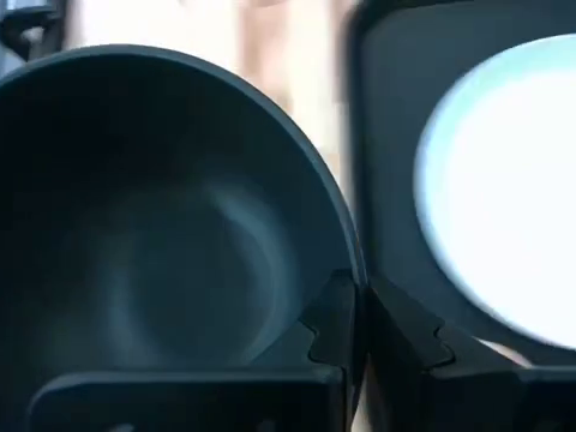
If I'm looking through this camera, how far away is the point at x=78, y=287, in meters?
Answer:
around 0.155 m
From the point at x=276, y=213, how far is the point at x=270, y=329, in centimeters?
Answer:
around 4.3 cm
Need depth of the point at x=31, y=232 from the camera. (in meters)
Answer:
around 0.148 m
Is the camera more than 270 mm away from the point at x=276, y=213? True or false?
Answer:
false
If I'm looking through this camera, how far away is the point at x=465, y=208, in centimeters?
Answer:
around 31.5 cm
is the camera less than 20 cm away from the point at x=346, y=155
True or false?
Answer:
false
